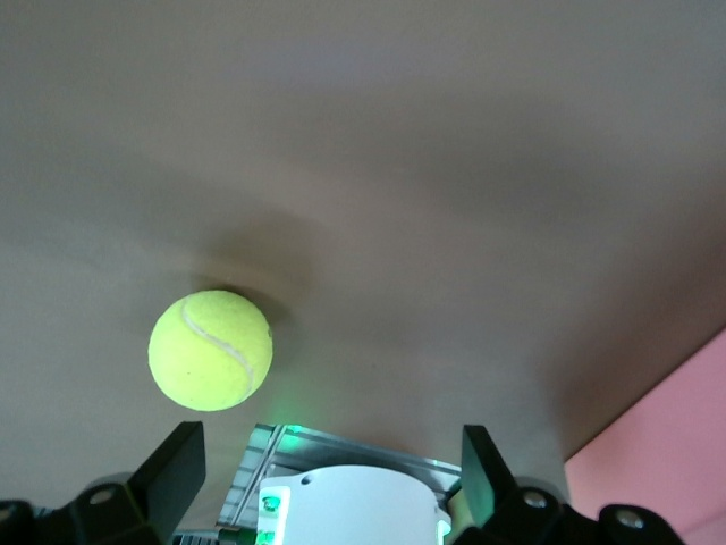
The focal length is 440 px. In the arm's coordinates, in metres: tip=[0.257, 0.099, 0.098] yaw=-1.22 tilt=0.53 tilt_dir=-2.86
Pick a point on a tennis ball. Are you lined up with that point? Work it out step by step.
Tennis ball: at (212, 351)
Spot straight below the gripper: (350, 269)
Offset right in the image ≈ -0.069 m
Offset up in the image ≈ -0.020 m
Image right, in the arm's axes = (cos(yaw), sin(yaw)) = (cos(-1.22), sin(-1.22)) = (0.344, -0.939)
Image up, in the arm's axes = (-sin(yaw), cos(yaw)) = (0.939, 0.344)
Move = offset right × image right + offset up × image up = -0.069 × (0.344, -0.939) + (-0.020) × (0.939, 0.344) = (-0.043, 0.058) m
New position = tip + move = (0.257, 0.099) + (-0.043, 0.058) = (0.214, 0.157) m
Distance to move = √((-0.043)² + 0.058²) = 0.072 m
Lined up (within 0.02 m)? 0.072 ≥ 0.02, so no
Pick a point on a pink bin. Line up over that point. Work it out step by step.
Pink bin: at (669, 444)
Spot straight below the gripper: (350, 269)
Offset right in the image ≈ 0.201 m
Offset up in the image ≈ -0.108 m
Image right, in the arm's axes = (cos(yaw), sin(yaw)) = (cos(-1.22), sin(-1.22)) = (0.344, -0.939)
Image up, in the arm's axes = (-sin(yaw), cos(yaw)) = (0.939, 0.344)
Move = offset right × image right + offset up × image up = 0.201 × (0.344, -0.939) + (-0.108) × (0.939, 0.344) = (-0.032, -0.226) m
New position = tip + move = (0.257, 0.099) + (-0.032, -0.226) = (0.225, -0.127) m
Distance to move = √((-0.032)² + (-0.226)²) = 0.228 m
Lined up to begin with (within 0.02 m)? 0.228 ≥ 0.02, so no
